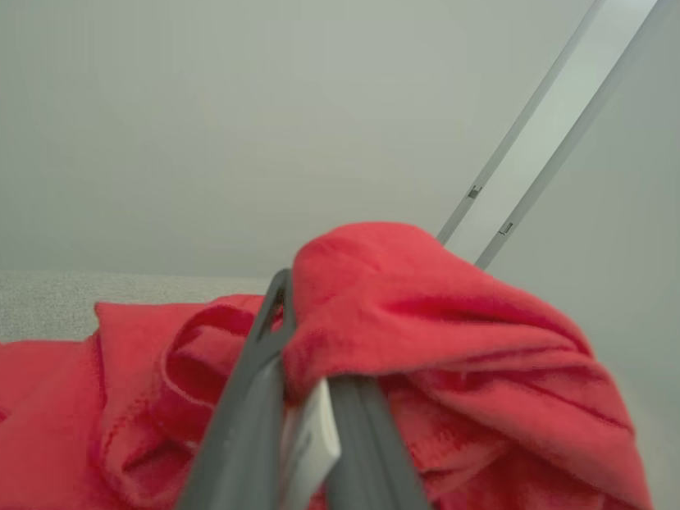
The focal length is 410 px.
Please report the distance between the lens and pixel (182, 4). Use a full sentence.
The distance from the camera to pixel (182, 4) comes out to 43.8 cm.
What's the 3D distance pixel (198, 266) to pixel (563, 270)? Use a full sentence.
Measured in 3D, the distance from pixel (198, 266) to pixel (563, 270) is 84.1 cm.
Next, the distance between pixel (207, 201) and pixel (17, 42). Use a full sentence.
A string stretched from pixel (207, 201) to pixel (17, 42) would measure 31.1 cm.
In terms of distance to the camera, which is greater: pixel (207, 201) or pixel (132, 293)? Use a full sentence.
Given pixel (207, 201) and pixel (132, 293), the farther one from the lens is pixel (207, 201).
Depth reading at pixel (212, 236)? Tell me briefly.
Pixel (212, 236) sits 67.4 cm from the camera.
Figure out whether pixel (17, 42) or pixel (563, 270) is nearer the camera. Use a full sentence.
Between pixel (17, 42) and pixel (563, 270), the nearer to the camera turns out to be pixel (17, 42).
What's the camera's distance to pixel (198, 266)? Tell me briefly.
The range from the camera to pixel (198, 266) is 69.6 cm.
